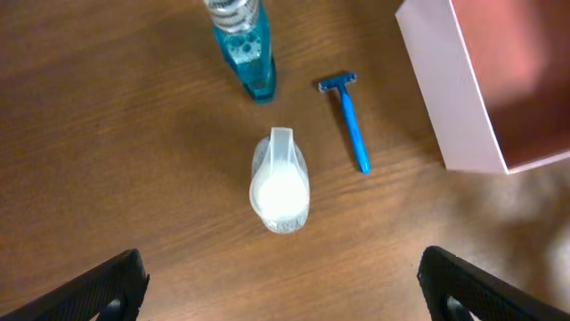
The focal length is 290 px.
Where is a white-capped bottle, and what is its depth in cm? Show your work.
Position in the image: (280, 185)
Edge pixels: (251, 180), (308, 180)
Span in pixels = 308 - 251 = 57 px
Physical span ~ 3.6 cm
Depth = focal length * physical span / span in pixels = 290 * 3.6 / 57 = 18.3 cm
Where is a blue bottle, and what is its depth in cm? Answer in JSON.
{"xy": [244, 49], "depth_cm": 20.1}
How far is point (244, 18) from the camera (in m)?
0.176
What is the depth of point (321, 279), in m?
0.337
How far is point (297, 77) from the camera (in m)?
0.337
